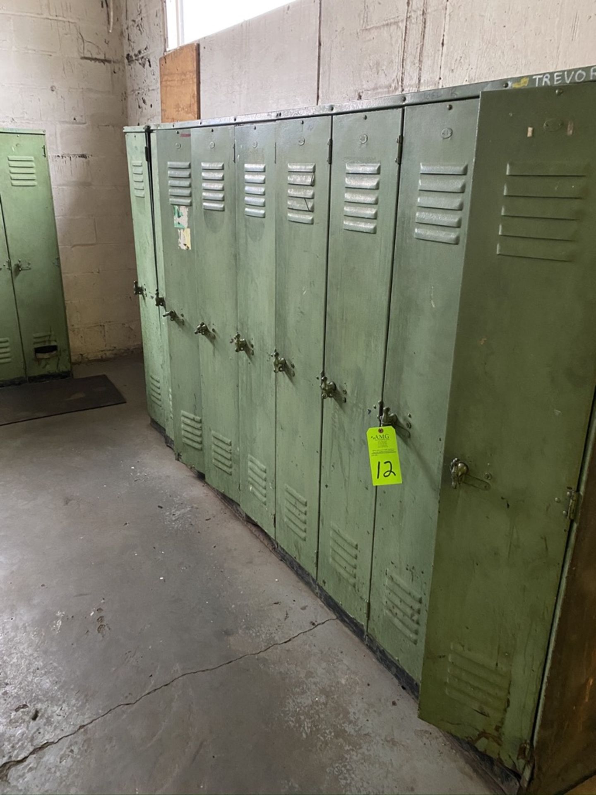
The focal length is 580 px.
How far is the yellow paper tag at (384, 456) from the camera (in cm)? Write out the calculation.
Edge pixels: (380, 427), (387, 485)
Physical span ≈ 18.5 cm
Span in pixels = √((387 − 380)² + (485 − 427)²) = 58 px
Depth = focal length × physical span / span in pixels = 580 × 18.5 / 58 = 185.0 cm
